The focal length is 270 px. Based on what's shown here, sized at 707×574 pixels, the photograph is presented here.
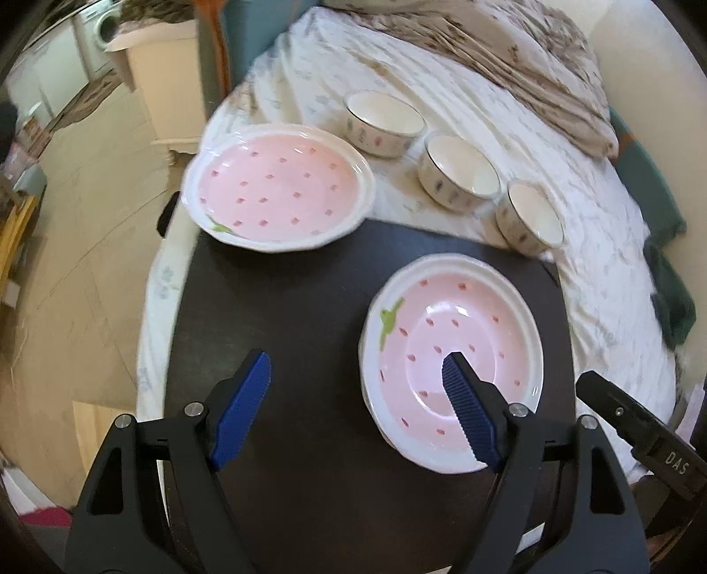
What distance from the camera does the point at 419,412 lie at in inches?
8.19

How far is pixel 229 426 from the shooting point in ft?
0.229

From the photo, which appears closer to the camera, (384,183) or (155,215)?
(384,183)

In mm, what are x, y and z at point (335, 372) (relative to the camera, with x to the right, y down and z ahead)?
(-17, 75, 222)

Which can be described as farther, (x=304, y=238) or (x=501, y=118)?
(x=501, y=118)

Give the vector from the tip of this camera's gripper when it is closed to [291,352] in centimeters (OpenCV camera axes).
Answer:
(-5.3, 2.3, 8.9)

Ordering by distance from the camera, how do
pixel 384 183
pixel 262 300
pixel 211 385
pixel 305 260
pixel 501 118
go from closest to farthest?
pixel 211 385 → pixel 262 300 → pixel 305 260 → pixel 384 183 → pixel 501 118

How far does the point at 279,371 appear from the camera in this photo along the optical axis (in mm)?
211

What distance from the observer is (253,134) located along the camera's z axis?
0.287 metres

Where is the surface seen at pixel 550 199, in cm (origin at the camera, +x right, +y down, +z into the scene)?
(35.3, -15.1, 38.2)

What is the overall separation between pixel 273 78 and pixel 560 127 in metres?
0.900

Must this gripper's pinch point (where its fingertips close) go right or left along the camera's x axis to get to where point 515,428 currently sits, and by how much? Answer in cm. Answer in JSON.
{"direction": "right", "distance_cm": 4.9}

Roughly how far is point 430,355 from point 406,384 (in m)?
0.037

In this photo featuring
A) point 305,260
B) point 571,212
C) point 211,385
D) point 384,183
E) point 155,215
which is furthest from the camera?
point 155,215

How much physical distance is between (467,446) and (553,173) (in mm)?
568

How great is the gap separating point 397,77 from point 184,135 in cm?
66.8

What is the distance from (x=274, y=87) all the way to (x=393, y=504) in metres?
0.548

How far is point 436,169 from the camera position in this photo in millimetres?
280

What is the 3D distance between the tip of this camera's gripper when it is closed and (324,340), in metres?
0.104

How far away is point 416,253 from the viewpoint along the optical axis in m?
0.288

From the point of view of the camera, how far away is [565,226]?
1.205ft

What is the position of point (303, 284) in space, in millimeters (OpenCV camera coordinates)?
(-47, 1, 245)

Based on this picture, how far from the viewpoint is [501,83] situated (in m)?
0.613

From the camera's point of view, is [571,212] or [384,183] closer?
[384,183]

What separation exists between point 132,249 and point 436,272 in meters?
0.879

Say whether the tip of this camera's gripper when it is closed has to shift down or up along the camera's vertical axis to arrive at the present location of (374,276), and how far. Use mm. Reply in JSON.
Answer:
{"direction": "up", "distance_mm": 42}

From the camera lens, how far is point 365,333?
204 mm
